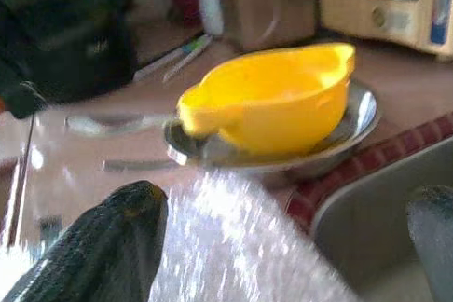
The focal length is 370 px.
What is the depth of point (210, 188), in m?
0.230
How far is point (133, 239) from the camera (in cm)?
7.6
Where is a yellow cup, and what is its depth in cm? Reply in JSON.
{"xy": [274, 102], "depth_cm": 22.9}
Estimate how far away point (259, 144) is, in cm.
24.9
